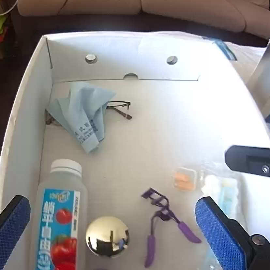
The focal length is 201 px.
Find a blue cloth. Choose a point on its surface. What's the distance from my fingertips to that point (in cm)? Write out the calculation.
Where the fingertips would meet: at (113, 188), depth ≈ 13.1 cm
Blue cloth: at (78, 117), depth ≈ 28.0 cm
Forward = object depth − fingertip depth = 28.0 − 13.1 = 14.9 cm
Right of the fingertips ≈ -4.9 cm
Down from the fingertips ≈ -6.2 cm
Distance = √(forward² + right² + down²) = √(14.9² + (-4.9)² + (-6.2)²) = 16.9 cm
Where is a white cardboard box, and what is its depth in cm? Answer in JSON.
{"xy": [20, 130], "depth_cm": 20.2}
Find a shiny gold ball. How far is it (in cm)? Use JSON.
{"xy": [107, 236], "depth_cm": 19.4}
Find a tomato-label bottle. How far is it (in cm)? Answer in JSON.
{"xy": [60, 224], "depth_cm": 19.2}
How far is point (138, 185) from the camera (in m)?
0.27
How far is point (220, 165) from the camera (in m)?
0.29
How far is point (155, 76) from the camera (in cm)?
37.5
